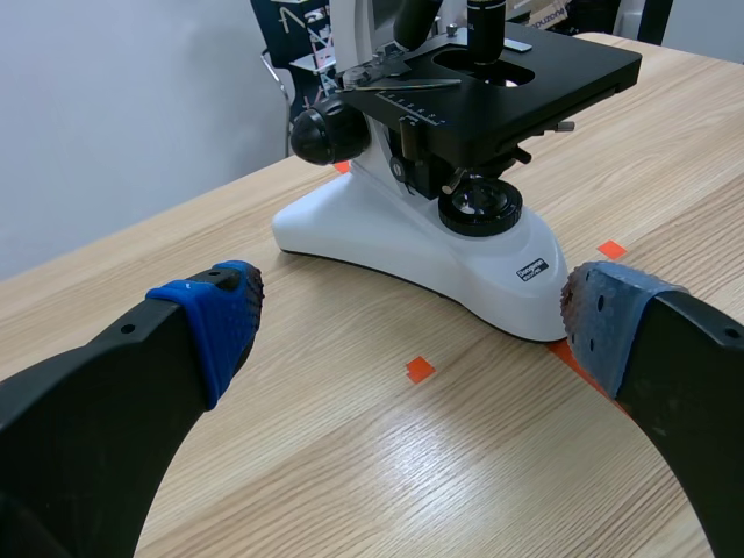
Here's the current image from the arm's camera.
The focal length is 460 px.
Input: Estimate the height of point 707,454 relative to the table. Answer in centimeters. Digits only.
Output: 21.3
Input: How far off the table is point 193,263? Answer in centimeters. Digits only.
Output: 0.0
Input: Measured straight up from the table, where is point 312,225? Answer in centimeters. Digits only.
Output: 4.9
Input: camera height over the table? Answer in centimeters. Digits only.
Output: 29.9
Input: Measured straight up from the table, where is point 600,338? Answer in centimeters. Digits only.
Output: 20.9
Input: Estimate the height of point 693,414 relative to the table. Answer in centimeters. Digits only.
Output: 21.6
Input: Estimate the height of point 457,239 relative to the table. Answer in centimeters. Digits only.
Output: 7.1
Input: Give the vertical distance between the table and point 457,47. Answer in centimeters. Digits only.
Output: 18.8
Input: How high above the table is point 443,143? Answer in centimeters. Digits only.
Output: 17.7
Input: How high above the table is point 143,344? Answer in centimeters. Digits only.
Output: 24.1
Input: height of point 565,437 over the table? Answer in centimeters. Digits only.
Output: 0.0
